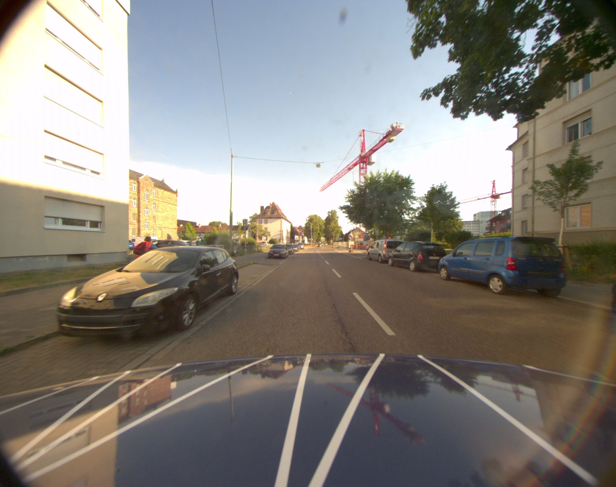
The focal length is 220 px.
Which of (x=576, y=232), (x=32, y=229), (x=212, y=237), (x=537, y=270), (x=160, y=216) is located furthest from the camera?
(x=160, y=216)

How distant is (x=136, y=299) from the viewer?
3344 millimetres

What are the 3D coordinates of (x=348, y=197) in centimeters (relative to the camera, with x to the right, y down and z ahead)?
(489, -605, 2721)

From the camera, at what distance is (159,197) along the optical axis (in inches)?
2454

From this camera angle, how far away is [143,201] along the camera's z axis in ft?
185

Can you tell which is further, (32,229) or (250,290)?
(32,229)

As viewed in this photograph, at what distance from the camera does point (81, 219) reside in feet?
34.8

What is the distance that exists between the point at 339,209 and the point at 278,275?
19.1m

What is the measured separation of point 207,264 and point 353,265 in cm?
1234

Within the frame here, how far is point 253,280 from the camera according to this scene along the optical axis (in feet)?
31.5

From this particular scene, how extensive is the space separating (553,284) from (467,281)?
1.88m

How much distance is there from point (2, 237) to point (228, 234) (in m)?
17.8

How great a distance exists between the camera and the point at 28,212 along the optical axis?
857 cm

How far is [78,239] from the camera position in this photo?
10.4 metres

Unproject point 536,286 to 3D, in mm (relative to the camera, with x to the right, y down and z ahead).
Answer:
(5912, 1044, 5626)

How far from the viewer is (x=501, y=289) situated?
5.95 m

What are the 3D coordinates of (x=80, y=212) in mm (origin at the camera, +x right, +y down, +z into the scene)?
(-11147, -1643, 10563)

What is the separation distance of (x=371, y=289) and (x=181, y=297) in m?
6.27

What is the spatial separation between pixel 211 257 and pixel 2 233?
8.97 m

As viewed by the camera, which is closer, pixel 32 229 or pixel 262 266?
pixel 32 229

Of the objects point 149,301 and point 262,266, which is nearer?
point 149,301

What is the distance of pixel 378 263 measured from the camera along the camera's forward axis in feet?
52.0

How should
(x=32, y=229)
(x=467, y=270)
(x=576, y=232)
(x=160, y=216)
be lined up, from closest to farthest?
(x=467, y=270) < (x=32, y=229) < (x=576, y=232) < (x=160, y=216)
